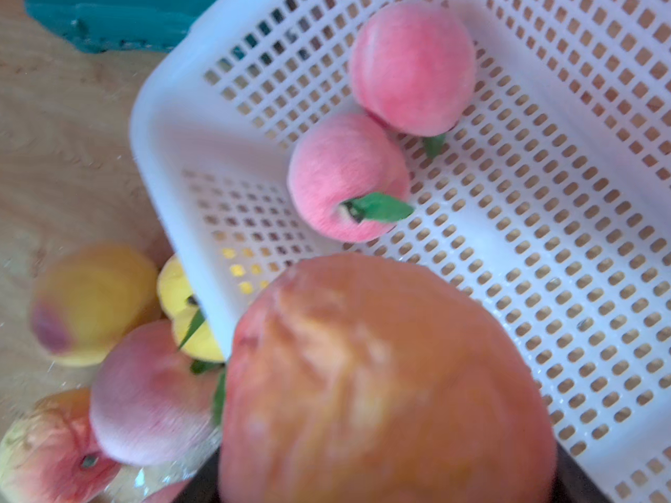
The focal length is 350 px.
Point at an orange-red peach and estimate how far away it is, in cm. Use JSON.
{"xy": [387, 398], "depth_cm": 6.3}
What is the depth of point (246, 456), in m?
0.063
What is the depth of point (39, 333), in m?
0.231
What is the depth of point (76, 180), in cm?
34.6
